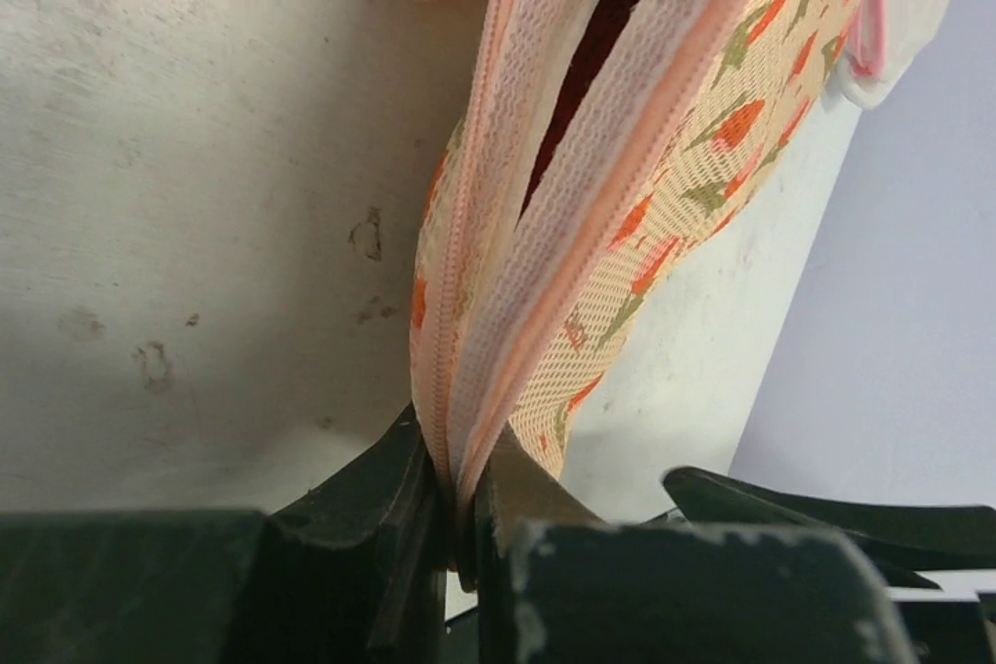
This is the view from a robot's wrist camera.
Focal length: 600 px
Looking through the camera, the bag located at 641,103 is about 0.078 m away.
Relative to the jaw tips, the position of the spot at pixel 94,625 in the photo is lower.
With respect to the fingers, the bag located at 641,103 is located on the right.
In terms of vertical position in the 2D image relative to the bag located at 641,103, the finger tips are further down.
